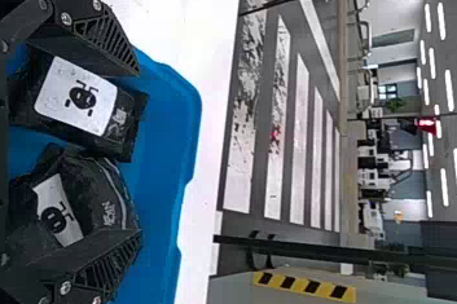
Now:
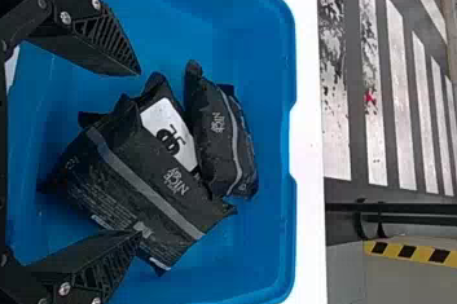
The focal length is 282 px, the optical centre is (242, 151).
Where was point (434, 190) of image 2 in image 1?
[316, 225]
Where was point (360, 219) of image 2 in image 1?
[252, 251]
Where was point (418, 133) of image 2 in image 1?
[310, 174]
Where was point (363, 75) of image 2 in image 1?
[271, 118]
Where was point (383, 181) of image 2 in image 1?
[277, 215]
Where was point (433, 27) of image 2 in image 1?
[330, 86]
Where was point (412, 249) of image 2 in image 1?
[292, 280]
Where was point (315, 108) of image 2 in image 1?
[214, 169]
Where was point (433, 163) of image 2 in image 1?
[318, 201]
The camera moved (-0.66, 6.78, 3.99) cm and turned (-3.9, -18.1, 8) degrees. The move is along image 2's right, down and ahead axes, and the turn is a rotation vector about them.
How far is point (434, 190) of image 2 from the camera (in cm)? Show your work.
Match in image 1: (316, 225)
Lens distortion: small
Corrected for the turn = (316, 225) rotated by (3.9, 18.1, -8) degrees = (432, 195)
Parallax in y = 195 - 190 = 5 px, too small to triangulate
Depth by eye ~ 362.2 cm
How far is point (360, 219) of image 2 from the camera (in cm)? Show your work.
Match in image 1: (252, 251)
Lens distortion: small
Corrected for the turn = (252, 251) rotated by (3.9, 18.1, -8) degrees = (357, 227)
Parallax in y = 227 - 219 = 8 px, too small to triangulate
Depth by eye ~ 217.4 cm
